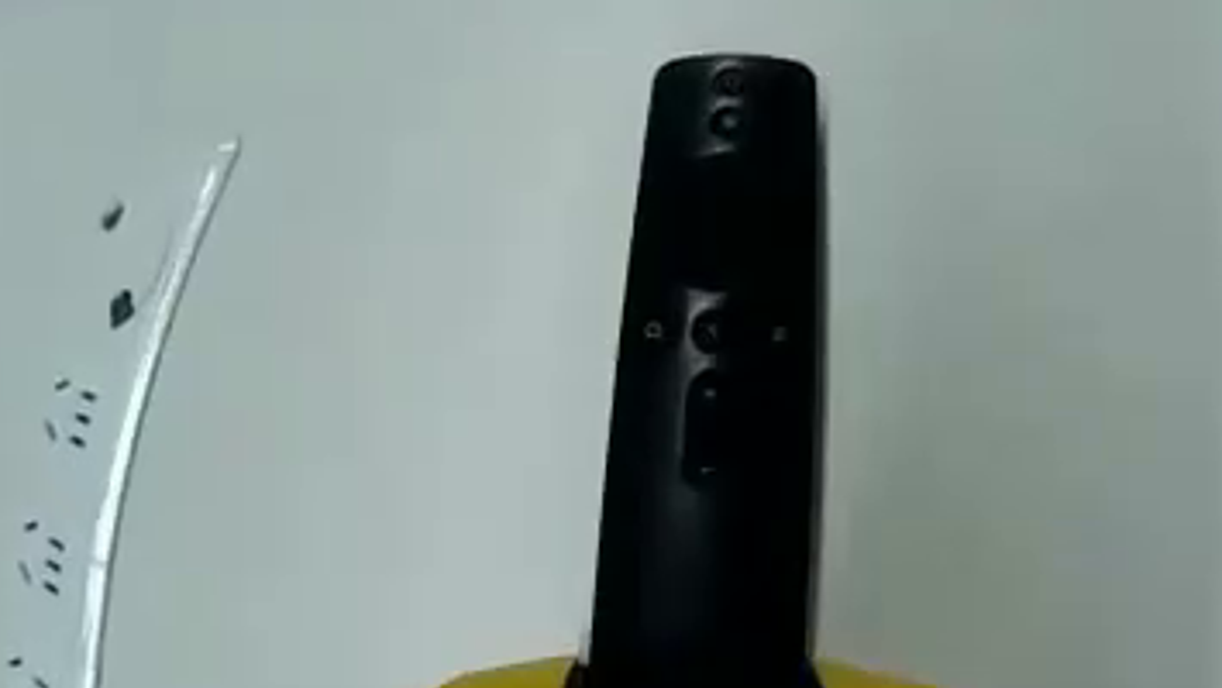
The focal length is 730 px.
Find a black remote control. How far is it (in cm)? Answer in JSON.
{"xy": [703, 589], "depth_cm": 11.4}
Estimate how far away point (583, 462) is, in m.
0.147
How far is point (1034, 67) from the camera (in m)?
0.180
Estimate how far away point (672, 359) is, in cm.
12.9
